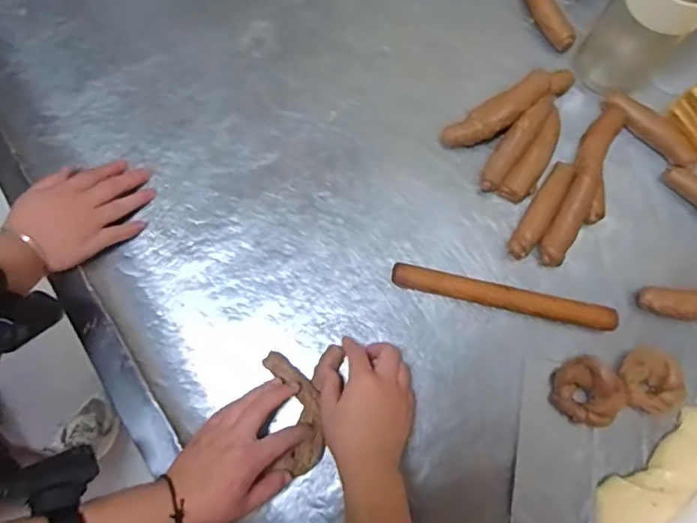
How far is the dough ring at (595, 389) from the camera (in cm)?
58.6
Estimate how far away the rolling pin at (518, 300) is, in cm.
61.0
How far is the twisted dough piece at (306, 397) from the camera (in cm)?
58.2
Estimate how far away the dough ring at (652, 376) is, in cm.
59.1
